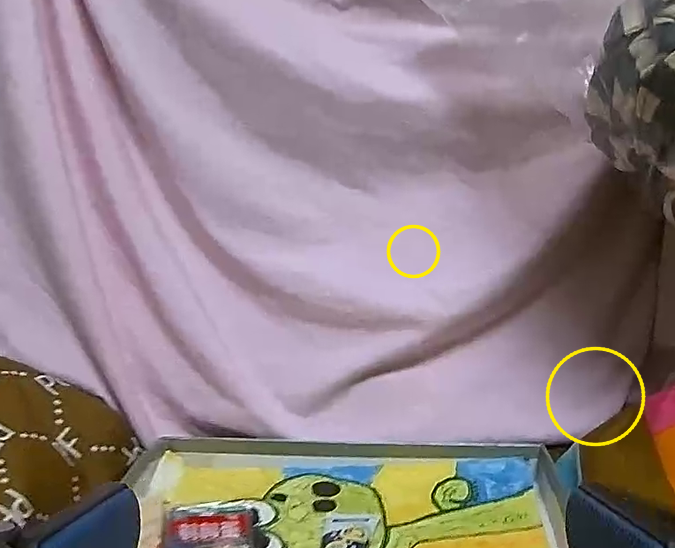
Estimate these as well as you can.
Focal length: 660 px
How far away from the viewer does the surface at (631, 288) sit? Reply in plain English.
Maybe 61.4cm.
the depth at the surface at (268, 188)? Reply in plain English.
It's 61.6cm away.
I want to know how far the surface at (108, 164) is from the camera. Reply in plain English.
It's 61.4cm away.
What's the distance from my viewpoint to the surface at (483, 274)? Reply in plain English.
The camera is 59.1cm from the surface at (483, 274).
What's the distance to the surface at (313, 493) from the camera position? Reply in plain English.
Close to 53.4cm.
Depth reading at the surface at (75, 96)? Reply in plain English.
It's about 61.4cm away.
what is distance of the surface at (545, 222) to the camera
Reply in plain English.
It's 59.5cm away.
